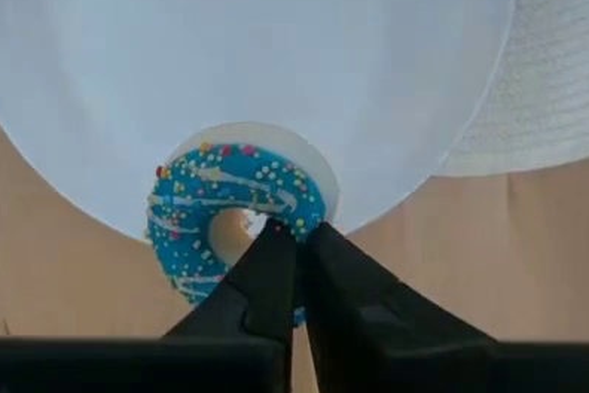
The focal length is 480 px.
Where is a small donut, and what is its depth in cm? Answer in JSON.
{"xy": [246, 167], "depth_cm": 9.8}
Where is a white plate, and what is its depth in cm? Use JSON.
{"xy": [164, 20], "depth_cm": 18.9}
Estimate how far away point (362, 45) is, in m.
0.190
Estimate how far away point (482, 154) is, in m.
0.203
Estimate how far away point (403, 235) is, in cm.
21.2
